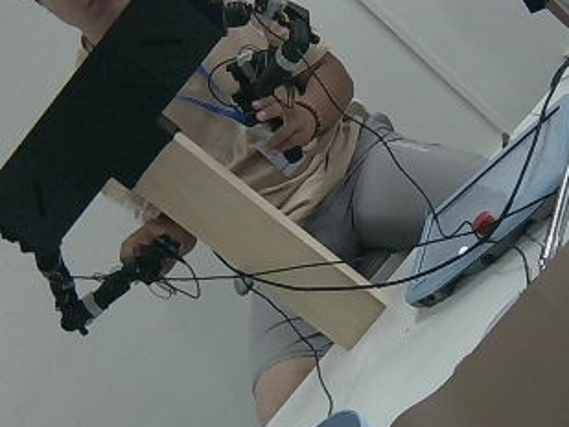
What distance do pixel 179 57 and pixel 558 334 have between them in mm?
773

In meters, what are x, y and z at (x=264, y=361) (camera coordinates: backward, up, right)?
(-1.504, -0.261, -0.036)

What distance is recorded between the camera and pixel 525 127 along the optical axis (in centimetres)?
116.5

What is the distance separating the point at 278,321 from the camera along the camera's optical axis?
153.8 cm

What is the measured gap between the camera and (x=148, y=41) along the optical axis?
3.921 ft

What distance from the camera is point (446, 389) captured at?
655 millimetres

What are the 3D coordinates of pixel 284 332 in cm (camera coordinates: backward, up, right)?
(-152.4, -21.2, 0.0)

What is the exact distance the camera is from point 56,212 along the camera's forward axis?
1239 millimetres

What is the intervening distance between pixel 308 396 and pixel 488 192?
1.389 ft

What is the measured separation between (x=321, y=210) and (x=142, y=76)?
525 millimetres

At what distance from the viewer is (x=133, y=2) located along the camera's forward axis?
1183 millimetres

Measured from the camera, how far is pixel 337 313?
126.6 cm

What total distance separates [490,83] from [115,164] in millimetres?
1570

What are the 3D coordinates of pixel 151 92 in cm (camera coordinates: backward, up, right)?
(-120.9, 16.1, -17.7)

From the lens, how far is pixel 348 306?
1264 mm

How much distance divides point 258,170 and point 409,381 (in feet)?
2.40

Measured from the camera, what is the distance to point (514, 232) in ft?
3.24
